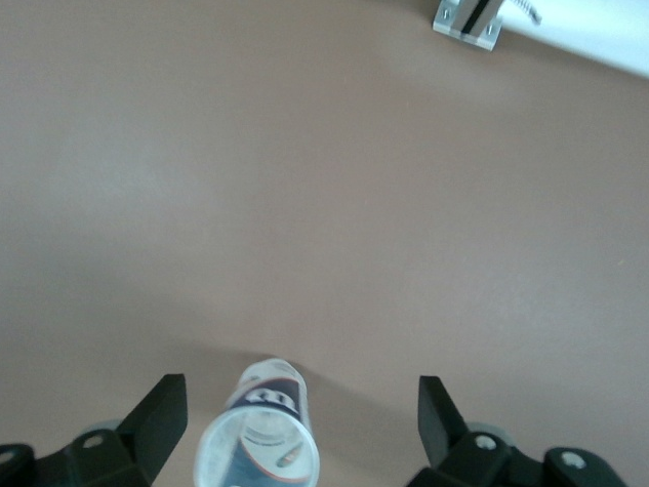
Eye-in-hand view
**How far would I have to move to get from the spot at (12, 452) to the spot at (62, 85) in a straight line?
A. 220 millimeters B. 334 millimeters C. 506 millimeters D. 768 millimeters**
C

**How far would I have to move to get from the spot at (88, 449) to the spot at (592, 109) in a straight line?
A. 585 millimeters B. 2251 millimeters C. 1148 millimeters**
A

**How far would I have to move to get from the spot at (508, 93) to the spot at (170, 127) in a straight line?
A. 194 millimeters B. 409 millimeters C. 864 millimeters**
B

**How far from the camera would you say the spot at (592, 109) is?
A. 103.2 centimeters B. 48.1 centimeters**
B

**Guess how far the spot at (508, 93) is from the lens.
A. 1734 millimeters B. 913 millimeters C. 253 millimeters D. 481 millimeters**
D

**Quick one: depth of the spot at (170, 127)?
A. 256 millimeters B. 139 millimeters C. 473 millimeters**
C

